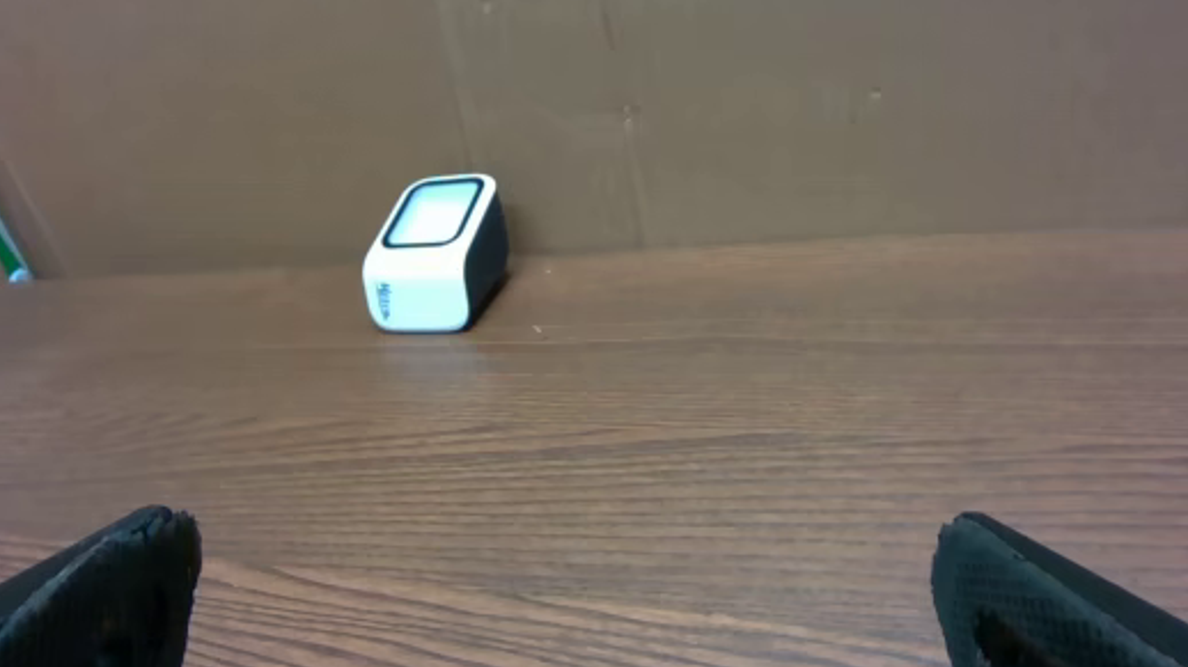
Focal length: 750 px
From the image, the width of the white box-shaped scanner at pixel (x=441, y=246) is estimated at 0.114 m.
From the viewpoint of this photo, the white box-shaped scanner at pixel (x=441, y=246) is 0.566 m away.
